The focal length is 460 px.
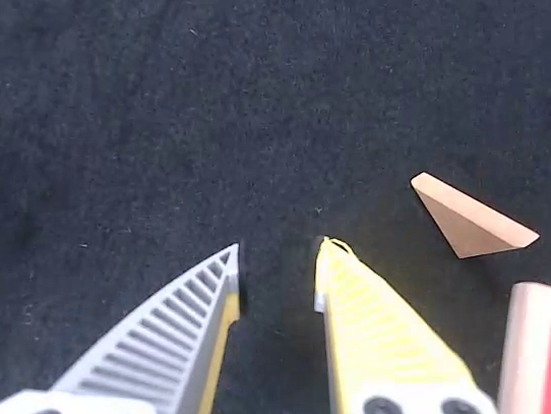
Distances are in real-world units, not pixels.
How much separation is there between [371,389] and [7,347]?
125 millimetres

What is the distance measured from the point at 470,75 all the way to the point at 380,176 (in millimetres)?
60

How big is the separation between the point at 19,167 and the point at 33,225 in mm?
22

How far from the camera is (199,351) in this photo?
0.303 feet

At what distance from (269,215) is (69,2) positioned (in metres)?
0.113

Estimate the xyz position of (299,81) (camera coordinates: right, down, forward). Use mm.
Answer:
(9, -49, 181)

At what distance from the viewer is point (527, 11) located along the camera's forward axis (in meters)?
0.199

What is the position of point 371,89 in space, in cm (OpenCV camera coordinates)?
(3.8, -4.7, 18.4)

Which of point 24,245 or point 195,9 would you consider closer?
point 24,245

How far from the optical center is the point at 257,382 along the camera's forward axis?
0.515 ft

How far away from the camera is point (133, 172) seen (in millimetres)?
166

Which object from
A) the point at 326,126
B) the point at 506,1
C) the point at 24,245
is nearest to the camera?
the point at 24,245

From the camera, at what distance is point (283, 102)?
7.02 inches

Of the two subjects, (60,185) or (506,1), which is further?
(506,1)

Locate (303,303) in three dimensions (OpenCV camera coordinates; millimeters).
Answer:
(10, 34, 164)

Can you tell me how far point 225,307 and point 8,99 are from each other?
118mm

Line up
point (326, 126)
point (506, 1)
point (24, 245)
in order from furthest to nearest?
point (506, 1)
point (326, 126)
point (24, 245)

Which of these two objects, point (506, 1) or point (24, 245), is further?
point (506, 1)

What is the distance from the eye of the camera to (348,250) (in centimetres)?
17.0

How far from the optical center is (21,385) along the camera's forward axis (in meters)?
0.148

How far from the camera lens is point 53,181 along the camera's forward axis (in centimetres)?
16.2

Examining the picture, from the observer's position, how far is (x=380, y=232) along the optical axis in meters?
0.172

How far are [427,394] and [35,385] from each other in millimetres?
126
